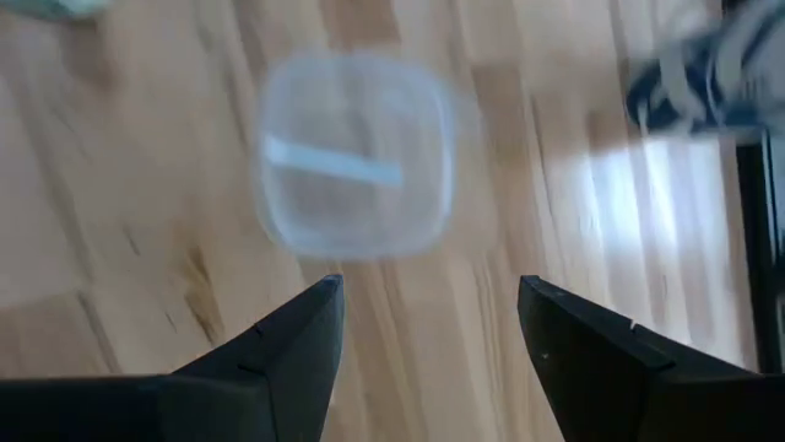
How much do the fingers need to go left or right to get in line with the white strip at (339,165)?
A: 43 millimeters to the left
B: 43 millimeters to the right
A
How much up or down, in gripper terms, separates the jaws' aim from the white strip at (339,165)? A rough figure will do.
8 millimeters up
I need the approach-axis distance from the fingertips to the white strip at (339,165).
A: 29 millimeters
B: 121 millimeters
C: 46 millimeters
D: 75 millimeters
B
